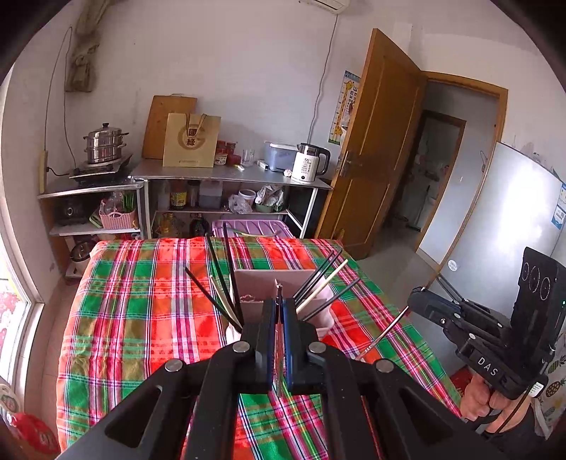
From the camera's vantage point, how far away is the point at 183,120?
955mm

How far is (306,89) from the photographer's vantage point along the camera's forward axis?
132.5 cm

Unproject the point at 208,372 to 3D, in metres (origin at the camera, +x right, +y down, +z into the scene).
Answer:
(-0.025, 0.044, 0.065)

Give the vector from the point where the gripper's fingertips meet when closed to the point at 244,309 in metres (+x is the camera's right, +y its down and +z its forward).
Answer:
(-0.050, 0.052, 0.164)

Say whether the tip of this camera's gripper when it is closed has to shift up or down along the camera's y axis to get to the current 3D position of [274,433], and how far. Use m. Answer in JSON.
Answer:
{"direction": "down", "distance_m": 0.237}

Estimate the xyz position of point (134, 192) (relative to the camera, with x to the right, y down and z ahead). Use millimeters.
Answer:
(-806, -307, 978)

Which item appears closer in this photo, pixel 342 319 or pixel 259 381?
pixel 259 381

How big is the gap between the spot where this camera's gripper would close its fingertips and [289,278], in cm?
22.1

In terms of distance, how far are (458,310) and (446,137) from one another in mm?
3564

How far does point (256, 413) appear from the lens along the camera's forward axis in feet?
0.84

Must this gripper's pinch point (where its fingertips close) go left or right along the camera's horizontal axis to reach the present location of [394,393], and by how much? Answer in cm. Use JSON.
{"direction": "right", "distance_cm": 3.7}

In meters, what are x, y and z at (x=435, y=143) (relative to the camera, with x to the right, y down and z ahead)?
(2.520, -1.706, 2.568)

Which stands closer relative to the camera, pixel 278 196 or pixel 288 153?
pixel 288 153

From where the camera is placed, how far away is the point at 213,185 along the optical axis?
1.39 metres

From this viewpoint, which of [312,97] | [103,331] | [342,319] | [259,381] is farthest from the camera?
[312,97]

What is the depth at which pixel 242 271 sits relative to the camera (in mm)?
319

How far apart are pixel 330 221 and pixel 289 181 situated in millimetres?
484

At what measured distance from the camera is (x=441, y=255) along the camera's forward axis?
2337 millimetres

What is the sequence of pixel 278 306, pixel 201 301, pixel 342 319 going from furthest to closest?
1. pixel 342 319
2. pixel 201 301
3. pixel 278 306

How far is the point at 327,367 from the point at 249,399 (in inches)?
11.27

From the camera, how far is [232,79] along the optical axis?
3.692 feet

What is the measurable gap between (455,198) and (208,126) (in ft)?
9.25

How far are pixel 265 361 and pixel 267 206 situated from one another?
1590mm

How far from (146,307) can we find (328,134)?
177.6 centimetres

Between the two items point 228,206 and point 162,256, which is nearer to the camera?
point 162,256

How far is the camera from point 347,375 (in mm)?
63

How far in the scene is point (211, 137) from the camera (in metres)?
1.10
